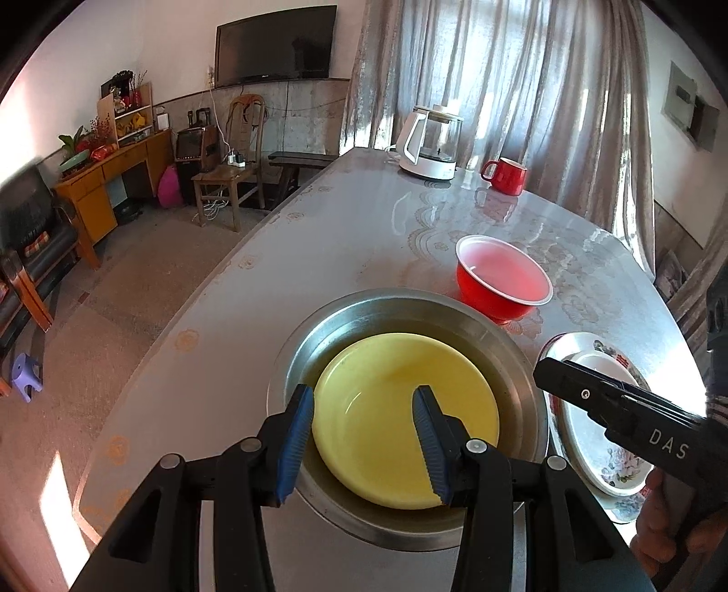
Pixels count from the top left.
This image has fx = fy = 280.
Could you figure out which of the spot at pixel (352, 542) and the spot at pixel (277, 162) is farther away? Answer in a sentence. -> It would be the spot at pixel (277, 162).
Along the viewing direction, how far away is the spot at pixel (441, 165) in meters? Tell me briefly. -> Looks like 0.54 m.
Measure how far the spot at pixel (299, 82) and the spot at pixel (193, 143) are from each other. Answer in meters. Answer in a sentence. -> I'd say 1.02 m.
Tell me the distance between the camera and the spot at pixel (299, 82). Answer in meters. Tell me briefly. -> 1.42 m or so.
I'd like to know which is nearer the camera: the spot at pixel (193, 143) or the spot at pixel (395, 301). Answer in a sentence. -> That's the spot at pixel (395, 301).
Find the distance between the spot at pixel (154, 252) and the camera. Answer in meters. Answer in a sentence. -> Its depth is about 1.57 m.
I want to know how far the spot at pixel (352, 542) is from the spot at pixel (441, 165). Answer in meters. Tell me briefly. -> Estimated: 0.65 m.
